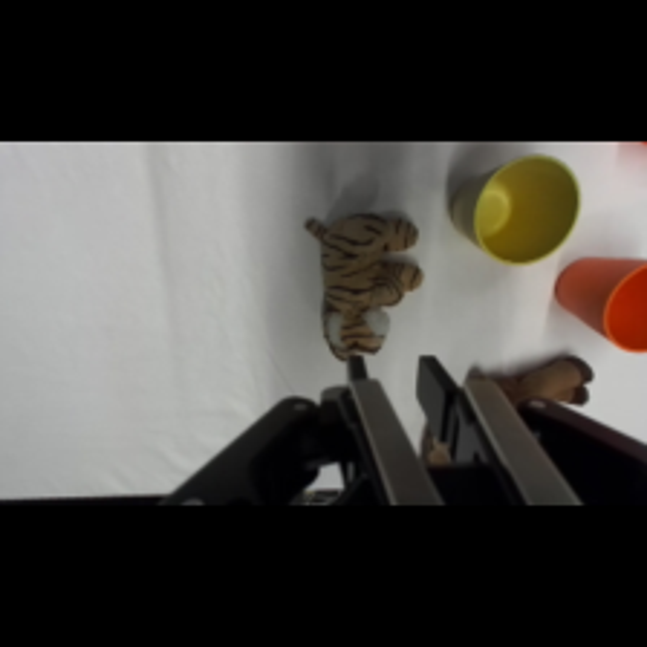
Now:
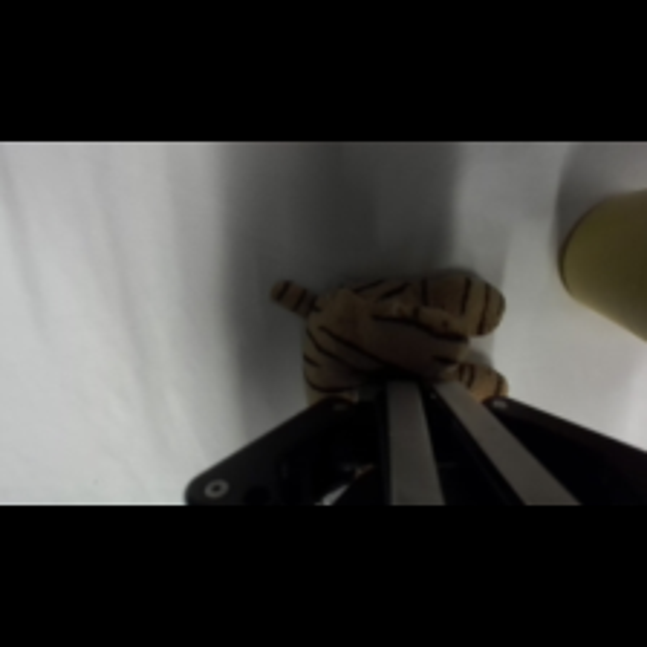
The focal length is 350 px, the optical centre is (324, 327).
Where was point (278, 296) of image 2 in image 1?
[307, 226]
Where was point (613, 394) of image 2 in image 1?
[488, 288]
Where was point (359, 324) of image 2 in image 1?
[343, 230]
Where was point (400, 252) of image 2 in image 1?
[368, 204]
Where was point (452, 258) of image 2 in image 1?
[394, 208]
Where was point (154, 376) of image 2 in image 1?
[243, 267]
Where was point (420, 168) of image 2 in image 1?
[377, 162]
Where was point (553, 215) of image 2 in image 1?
[445, 186]
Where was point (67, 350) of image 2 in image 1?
[202, 251]
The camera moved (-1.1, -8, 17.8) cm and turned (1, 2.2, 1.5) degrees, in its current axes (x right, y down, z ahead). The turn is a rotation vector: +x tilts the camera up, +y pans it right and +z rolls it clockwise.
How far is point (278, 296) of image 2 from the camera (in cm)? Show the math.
In image 1: (307, 226)
Lens distortion: small
Without the rotation = (307, 226) rotated by (-1, -2.2, -1.5) degrees = (291, 233)
Disparity in y = 233 - 296 = -63 px
Pixels from centre = 233 - 327 = -94 px
Depth = (focal length × move down - pixels from centre × move ahead) / disparity = (350 × (-8) - (-94) × 17.8) / (-63) = (-2800 - (-1673.2)) / (-63) = -1126.8 / (-63) = 17.9 cm
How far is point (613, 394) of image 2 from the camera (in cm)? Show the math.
In image 1: (488, 288)
Lens distortion: small
Without the rotation = (488, 288) rotated by (-1, -2.2, -1.5) degrees = (471, 291)
Disparity in x = 471 - 613 = -142 px
Pixels from centre = 471 - 324 = 147 px
Depth = (focal length × move right - pixels from centre × move ahead) / disparity = (350 × (-1.1) - 147 × 17.8) / (-142) = (-385 - 2616.6) / (-142) = -3001.6 / (-142) = 21.1 cm
